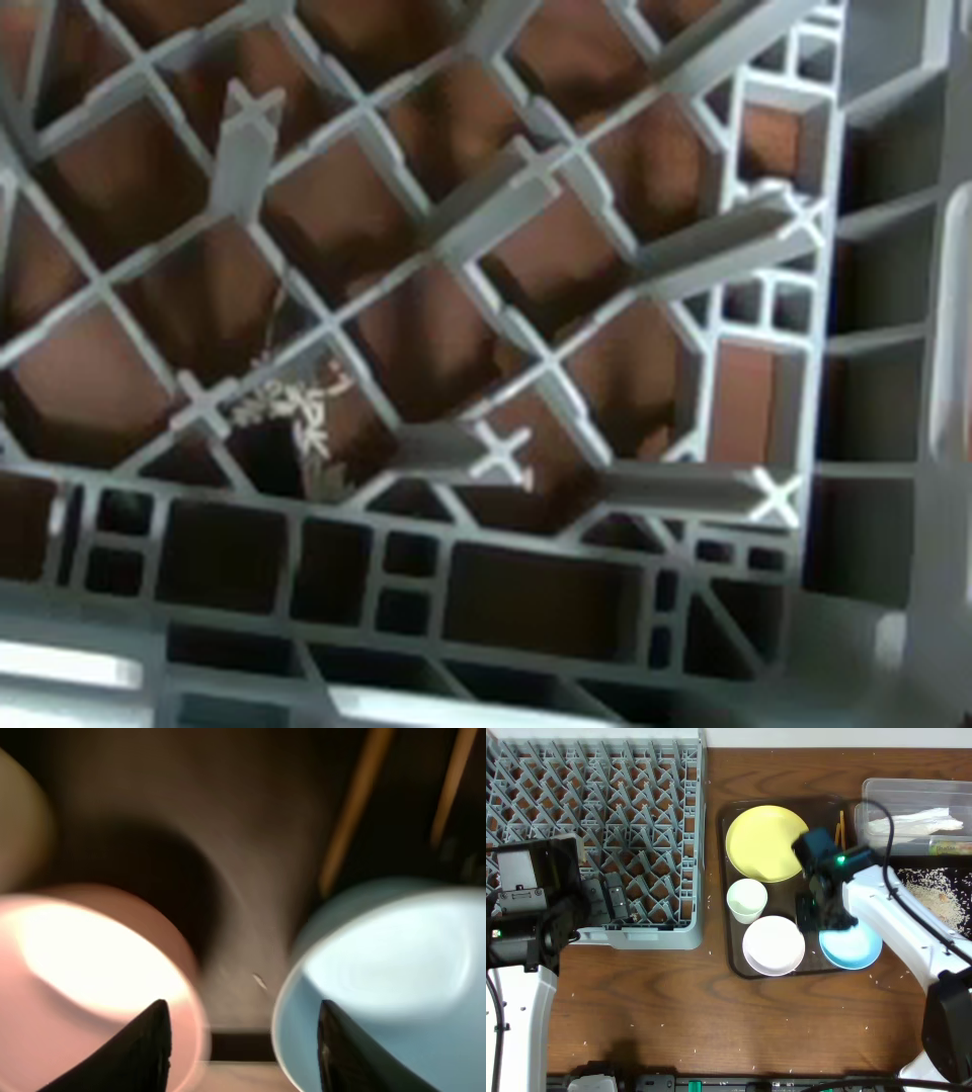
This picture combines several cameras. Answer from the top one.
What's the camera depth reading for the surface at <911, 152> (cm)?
roughly 31.4 centimeters
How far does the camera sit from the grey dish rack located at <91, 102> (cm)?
roughly 28.9 centimeters
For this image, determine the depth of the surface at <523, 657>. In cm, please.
roughly 30.6 centimeters
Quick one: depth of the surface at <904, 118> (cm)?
roughly 31.9 centimeters
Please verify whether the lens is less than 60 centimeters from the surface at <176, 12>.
yes
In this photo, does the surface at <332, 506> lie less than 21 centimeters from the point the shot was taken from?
no
